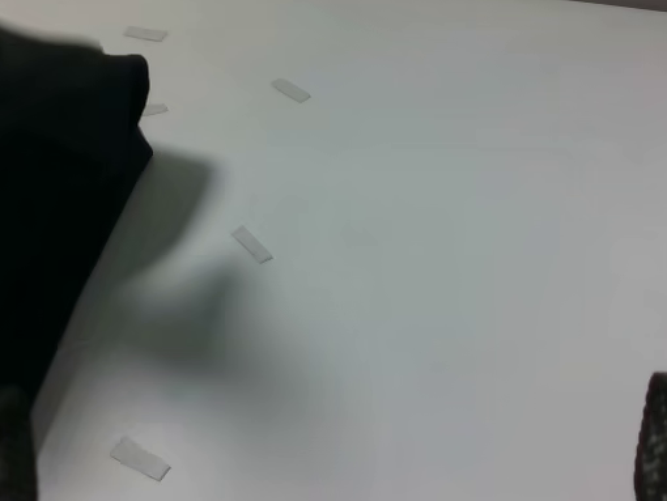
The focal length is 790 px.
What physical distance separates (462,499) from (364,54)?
1.126 ft

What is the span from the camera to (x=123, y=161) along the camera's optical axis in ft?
1.48

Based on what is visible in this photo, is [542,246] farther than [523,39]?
No

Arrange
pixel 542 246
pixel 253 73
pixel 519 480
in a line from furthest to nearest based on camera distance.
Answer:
pixel 253 73
pixel 542 246
pixel 519 480

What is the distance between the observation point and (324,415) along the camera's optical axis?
15.25 inches

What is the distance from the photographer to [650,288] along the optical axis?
447mm

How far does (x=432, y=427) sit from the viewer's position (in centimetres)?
38.5

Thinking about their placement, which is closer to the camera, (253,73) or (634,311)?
(634,311)

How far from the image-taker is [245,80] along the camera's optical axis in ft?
1.85

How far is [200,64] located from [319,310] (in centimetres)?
24.0

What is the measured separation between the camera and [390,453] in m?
0.38

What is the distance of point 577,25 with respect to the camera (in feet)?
2.02

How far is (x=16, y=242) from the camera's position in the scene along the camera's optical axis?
15.23 inches

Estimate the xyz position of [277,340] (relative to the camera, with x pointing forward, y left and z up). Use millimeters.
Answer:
(415, 29, -47)

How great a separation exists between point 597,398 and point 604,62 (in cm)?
28.8

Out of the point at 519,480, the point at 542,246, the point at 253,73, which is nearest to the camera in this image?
the point at 519,480

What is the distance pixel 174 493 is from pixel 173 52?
0.34 metres

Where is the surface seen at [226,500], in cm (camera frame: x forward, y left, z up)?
(35.6, 4.7, -11.1)

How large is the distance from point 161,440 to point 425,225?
0.648 ft

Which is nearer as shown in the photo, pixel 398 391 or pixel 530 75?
pixel 398 391

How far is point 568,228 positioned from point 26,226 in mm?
302

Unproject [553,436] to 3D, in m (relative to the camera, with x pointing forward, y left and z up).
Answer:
(0.384, -0.104, -0.088)

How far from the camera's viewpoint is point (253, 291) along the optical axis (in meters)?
0.44
